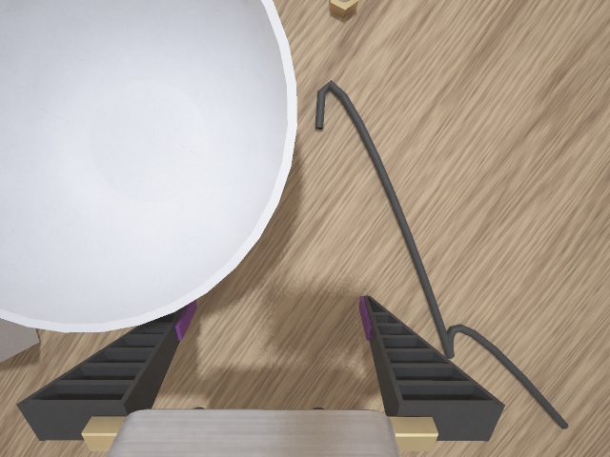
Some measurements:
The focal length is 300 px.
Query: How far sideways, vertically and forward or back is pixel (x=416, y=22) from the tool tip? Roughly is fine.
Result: right: 67 mm, up: 124 mm, forward: 54 mm
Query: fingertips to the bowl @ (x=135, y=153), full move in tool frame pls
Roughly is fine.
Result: left: 68 mm, up: 67 mm, forward: 28 mm
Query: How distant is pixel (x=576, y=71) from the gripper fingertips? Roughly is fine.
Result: 184 mm
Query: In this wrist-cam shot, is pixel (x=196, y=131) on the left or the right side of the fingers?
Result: left
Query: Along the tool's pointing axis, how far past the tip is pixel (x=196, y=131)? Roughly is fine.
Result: 32 mm
